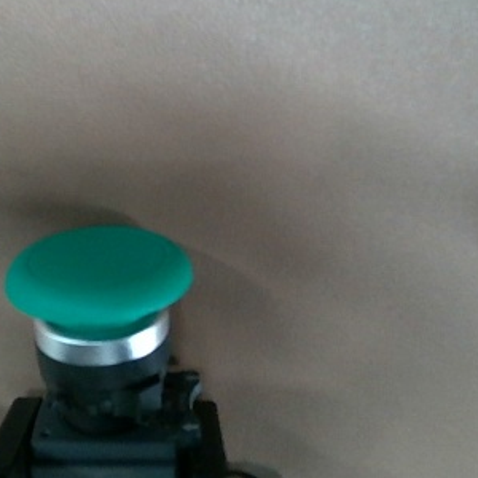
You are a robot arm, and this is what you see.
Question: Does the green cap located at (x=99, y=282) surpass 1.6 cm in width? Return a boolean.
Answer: true

